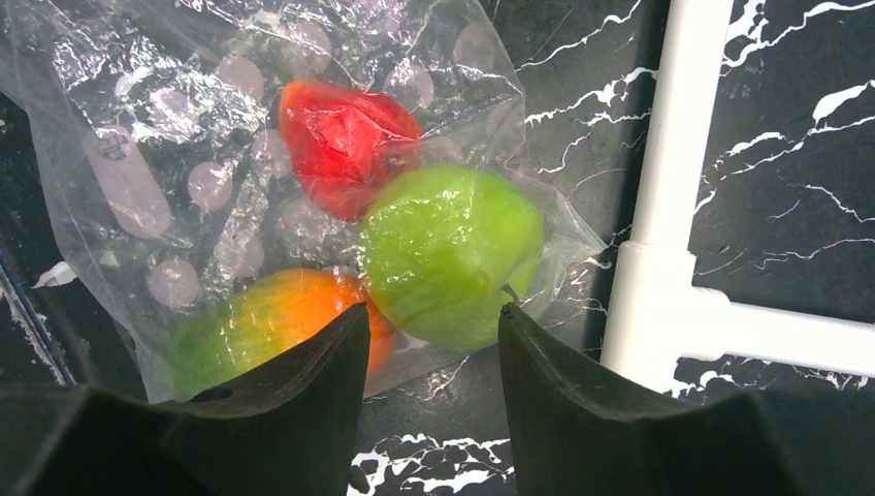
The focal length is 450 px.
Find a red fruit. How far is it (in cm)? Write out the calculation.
Location: (351, 133)
Opposite edges: (297, 175), (384, 96)
Span in pixels = √((384 − 297)² + (175 − 96)²) = 118 px
Physical span ≈ 5.0 cm
Depth = focal length × physical span / span in pixels = 450 × 5.0 / 118 = 19.1 cm
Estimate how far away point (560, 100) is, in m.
0.226
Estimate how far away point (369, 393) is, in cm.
24.7
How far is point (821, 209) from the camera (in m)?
0.222
